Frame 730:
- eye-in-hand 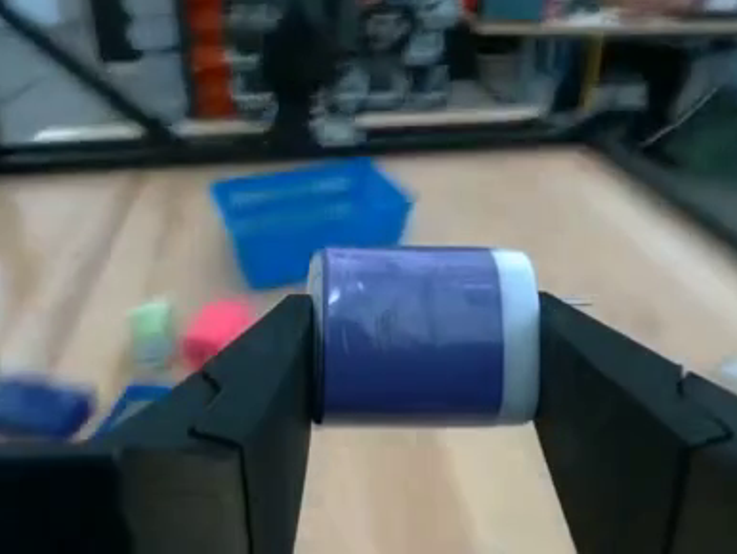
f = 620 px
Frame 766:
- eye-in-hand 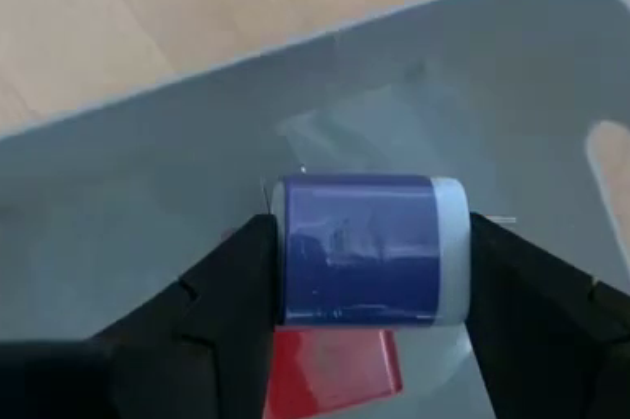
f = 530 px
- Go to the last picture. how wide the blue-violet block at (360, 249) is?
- 1.3 in wide.
